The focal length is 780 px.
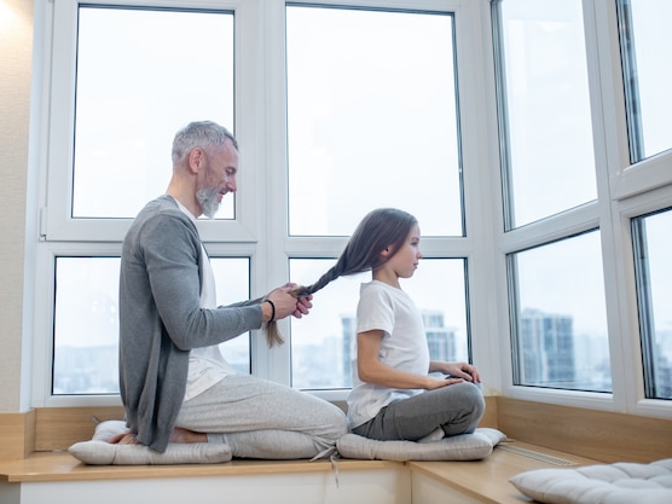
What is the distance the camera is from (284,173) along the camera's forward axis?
298 cm

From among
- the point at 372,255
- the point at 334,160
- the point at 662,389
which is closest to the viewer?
the point at 662,389

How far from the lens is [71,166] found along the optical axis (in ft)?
9.52

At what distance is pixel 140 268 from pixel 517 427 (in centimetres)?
143

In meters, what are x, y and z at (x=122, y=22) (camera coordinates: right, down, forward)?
(-0.82, -0.89, 3.02)

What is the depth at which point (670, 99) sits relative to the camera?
2004 millimetres

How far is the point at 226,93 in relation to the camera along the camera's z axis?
3.02 meters

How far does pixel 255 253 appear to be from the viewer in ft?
9.57

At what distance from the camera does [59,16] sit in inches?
116

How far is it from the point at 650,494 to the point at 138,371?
1.45 metres

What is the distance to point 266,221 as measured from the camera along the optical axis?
2.94m

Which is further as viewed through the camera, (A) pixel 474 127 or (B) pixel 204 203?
(A) pixel 474 127

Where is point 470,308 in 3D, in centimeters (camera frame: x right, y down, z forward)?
(52, 22, 302)

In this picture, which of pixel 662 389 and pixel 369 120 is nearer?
pixel 662 389

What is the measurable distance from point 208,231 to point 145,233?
23.0 inches

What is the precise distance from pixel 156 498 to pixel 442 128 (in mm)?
1802

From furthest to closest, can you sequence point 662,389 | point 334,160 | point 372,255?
1. point 334,160
2. point 372,255
3. point 662,389

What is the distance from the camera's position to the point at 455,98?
318 centimetres

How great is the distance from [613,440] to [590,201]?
0.72 metres

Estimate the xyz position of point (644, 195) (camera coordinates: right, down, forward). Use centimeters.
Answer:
(83, -15, 209)

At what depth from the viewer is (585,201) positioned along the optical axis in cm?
243

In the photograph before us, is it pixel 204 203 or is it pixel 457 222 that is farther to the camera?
pixel 457 222

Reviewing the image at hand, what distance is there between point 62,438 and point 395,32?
2006 mm
